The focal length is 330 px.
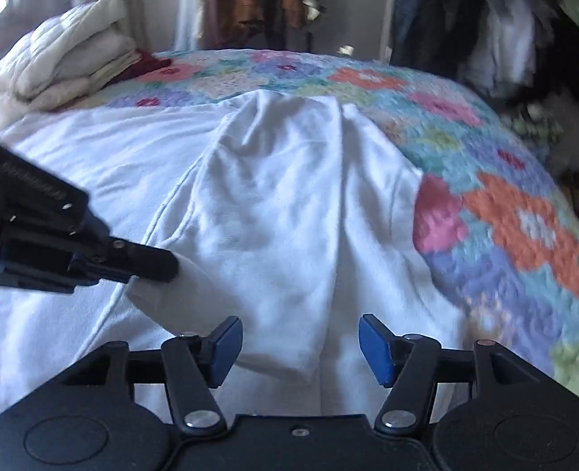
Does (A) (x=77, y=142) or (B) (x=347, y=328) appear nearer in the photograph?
(B) (x=347, y=328)

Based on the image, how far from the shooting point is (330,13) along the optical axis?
1181mm

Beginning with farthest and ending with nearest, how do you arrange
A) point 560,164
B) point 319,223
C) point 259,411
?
point 560,164, point 319,223, point 259,411

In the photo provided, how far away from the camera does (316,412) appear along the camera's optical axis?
155mm

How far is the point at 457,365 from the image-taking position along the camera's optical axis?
0.080 m

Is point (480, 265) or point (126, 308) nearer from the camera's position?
point (126, 308)

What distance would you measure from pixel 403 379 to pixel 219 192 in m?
0.257

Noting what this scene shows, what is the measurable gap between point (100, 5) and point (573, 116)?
170.7 cm

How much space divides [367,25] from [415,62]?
15.57 inches

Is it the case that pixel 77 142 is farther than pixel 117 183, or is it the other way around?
pixel 77 142

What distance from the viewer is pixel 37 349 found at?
174 millimetres

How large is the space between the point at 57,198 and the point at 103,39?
644mm

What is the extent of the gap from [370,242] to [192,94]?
0.436 m

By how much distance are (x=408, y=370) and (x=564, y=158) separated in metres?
1.724

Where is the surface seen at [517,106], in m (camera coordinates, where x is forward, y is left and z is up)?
(1.082, -0.942, 0.551)

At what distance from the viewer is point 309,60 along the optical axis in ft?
2.484

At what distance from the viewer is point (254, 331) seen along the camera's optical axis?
195mm

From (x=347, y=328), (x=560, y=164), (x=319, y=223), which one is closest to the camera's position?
(x=347, y=328)

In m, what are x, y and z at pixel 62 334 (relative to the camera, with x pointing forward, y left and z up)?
(0.186, 0.159, -0.067)

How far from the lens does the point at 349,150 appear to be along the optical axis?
1.132 ft

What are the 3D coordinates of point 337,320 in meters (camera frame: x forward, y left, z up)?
(0.203, -0.030, -0.053)

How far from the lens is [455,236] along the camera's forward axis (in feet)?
0.889

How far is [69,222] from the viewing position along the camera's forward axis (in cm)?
11.5
